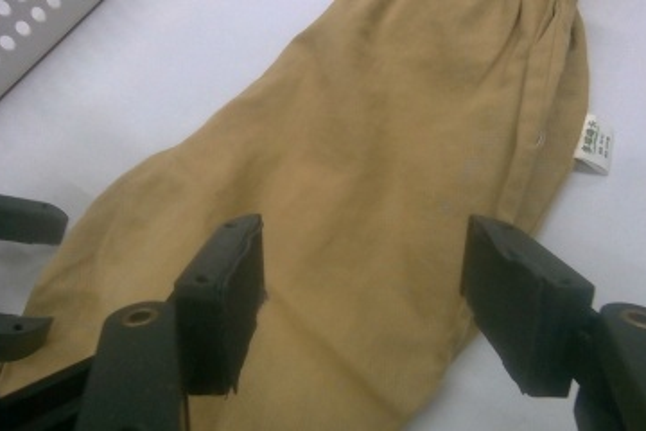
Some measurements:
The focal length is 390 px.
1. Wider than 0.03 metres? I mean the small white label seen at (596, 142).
no
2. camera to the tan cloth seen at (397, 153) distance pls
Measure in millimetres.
189 millimetres.
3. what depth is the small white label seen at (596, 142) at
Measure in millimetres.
The small white label seen at (596, 142) sits about 185 millimetres away.
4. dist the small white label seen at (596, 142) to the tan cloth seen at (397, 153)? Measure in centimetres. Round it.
I'd say 9 centimetres.
